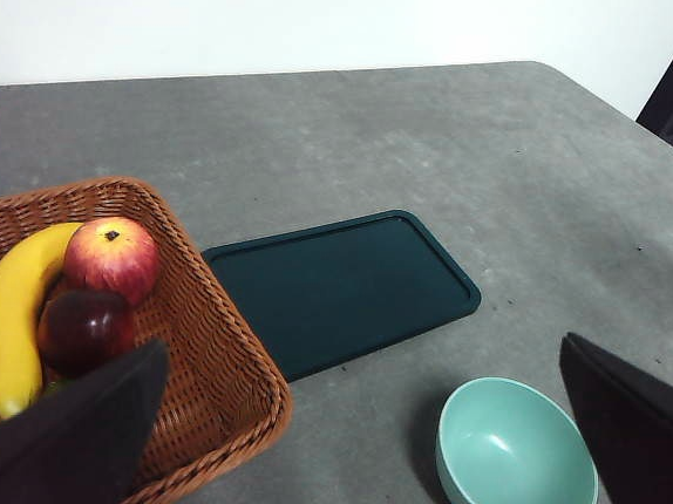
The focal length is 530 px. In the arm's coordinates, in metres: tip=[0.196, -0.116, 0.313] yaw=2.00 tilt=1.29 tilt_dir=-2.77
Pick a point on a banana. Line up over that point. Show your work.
Banana: at (12, 306)
Where the gripper would land: below the image
Gap right in the image ≈ -0.215 m
Gap up in the image ≈ 0.192 m
Image right, in the arm's axes = (cos(yaw), sin(yaw)) = (cos(2.00), sin(2.00)) = (-0.416, 0.909)
Image up, in the arm's axes = (-sin(yaw), cos(yaw)) = (-0.909, -0.416)
Move = gap right * image right + gap up * image up = -0.215 * (-0.416, 0.909) + 0.192 * (-0.909, -0.416) = (-0.085, -0.275) m
New position = tip + move = (0.196, -0.116) + (-0.085, -0.275) = (0.111, -0.391) m
Length of the move = sqrt((-0.085)^2 + (-0.275)^2) = 0.288 m
Lined up before moving (within 0.02 m)? 0.288 >= 0.02, so no
